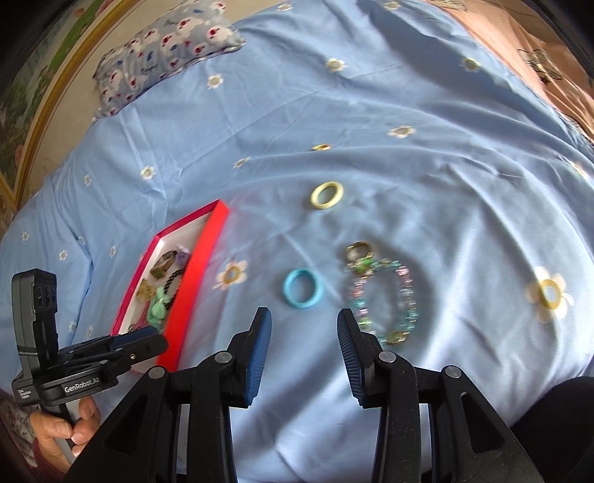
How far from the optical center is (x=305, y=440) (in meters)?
0.12

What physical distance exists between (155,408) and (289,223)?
24.4cm

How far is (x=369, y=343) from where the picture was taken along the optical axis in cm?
8.7

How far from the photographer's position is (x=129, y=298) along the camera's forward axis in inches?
13.29

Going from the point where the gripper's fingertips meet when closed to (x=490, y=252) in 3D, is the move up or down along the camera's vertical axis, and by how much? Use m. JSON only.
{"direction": "up", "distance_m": 0.038}

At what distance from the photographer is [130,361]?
13.3 centimetres

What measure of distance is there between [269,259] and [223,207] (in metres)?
0.16

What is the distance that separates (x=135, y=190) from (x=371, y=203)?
68.3 centimetres

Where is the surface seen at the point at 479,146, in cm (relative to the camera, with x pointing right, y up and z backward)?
(22.3, 13.6, -19.7)

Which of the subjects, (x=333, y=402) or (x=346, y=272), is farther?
(x=346, y=272)

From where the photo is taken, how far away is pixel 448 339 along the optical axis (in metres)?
0.12

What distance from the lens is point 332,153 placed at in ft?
1.00

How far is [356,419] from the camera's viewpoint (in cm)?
11.6

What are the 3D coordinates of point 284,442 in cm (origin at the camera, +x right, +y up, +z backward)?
(-1.2, -12.8, -11.6)

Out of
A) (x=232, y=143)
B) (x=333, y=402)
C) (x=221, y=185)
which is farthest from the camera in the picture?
(x=232, y=143)

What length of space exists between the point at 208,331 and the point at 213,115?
552 millimetres

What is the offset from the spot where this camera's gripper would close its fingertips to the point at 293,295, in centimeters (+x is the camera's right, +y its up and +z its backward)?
(-0.9, 0.1, -7.0)

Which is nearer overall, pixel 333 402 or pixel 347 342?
pixel 347 342

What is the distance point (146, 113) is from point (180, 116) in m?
0.13

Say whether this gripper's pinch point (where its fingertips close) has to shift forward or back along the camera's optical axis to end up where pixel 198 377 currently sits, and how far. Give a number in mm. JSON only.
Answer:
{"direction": "back", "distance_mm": 65}

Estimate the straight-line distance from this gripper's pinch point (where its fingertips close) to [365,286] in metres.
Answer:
0.07

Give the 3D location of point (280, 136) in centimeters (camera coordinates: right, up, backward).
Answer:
(-4.6, 25.7, -44.7)

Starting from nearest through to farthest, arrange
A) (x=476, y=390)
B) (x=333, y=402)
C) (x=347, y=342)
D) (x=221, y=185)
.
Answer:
(x=476, y=390) < (x=347, y=342) < (x=333, y=402) < (x=221, y=185)

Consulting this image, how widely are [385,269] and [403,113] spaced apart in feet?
1.16

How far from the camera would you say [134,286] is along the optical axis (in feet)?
1.17

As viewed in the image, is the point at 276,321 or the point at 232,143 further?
the point at 232,143

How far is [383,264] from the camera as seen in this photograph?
179mm
